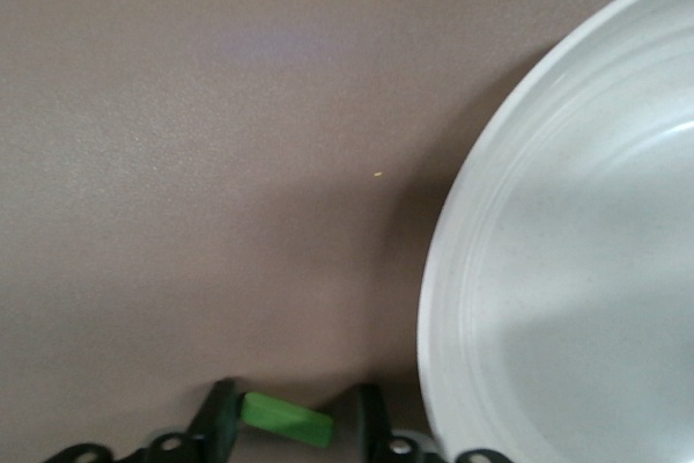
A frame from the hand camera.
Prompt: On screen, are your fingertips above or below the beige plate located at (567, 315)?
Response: Below.

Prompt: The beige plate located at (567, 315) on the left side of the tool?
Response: No.

